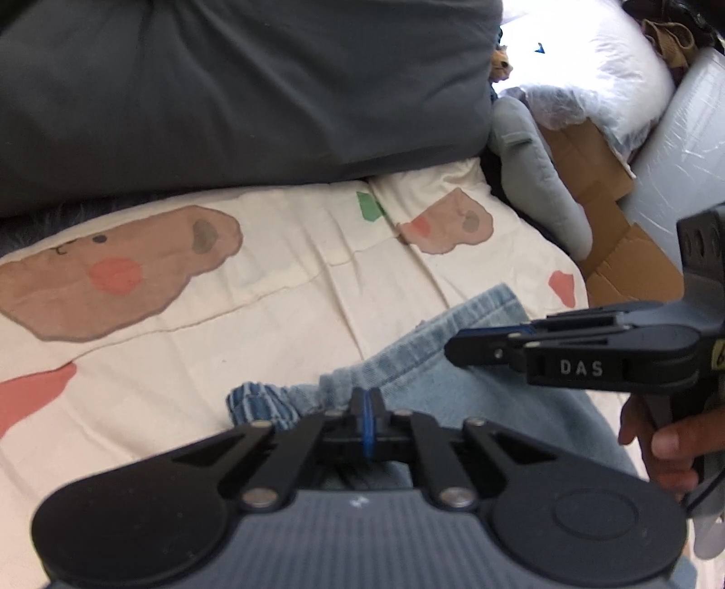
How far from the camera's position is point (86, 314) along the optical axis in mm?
149

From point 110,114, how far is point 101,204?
0.08 m

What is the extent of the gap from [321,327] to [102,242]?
17.5cm

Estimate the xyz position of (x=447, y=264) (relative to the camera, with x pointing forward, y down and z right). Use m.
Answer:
(0.346, -0.062, 0.092)

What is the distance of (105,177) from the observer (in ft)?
0.61

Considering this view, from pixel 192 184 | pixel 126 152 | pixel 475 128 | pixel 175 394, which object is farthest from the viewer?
pixel 475 128

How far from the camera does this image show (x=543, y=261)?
396 mm

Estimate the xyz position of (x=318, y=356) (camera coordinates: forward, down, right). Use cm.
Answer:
(20.7, 2.1, -2.7)

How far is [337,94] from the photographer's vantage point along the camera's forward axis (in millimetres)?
271

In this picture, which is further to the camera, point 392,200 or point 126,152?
point 392,200

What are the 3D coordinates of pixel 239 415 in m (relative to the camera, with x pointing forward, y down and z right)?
(0.144, 0.043, -0.056)

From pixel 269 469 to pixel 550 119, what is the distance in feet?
2.39

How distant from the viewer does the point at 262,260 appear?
241mm

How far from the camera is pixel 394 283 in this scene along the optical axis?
0.28 m

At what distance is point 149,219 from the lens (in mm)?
217

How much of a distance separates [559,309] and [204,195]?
42.3 cm

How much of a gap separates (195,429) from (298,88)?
28.3 cm

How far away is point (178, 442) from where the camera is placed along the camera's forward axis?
0.14 meters

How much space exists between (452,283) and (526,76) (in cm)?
53.4

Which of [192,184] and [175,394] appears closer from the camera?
[175,394]

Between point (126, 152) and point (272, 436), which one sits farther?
point (126, 152)

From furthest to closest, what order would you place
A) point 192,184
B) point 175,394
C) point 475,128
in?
point 475,128 > point 192,184 > point 175,394

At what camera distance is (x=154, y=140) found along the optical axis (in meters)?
0.19
